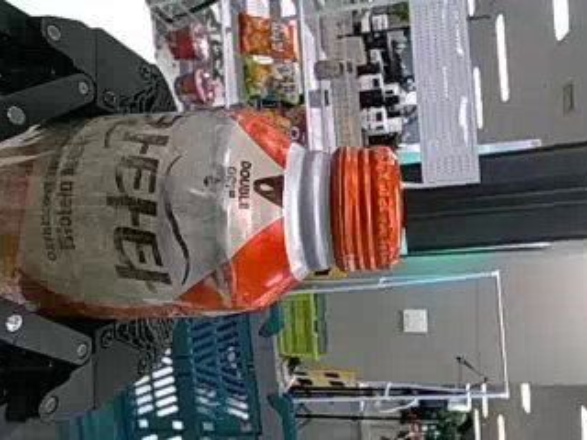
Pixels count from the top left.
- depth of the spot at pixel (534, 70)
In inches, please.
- 169.3 inches
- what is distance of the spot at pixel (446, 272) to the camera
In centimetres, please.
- 207.2 centimetres
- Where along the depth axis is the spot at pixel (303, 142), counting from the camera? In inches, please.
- 58.9 inches
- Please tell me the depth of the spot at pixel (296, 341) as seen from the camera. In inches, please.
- 79.4 inches
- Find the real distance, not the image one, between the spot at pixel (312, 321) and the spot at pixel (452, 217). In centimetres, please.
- 92.7 centimetres
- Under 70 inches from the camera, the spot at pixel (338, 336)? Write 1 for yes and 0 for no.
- 0
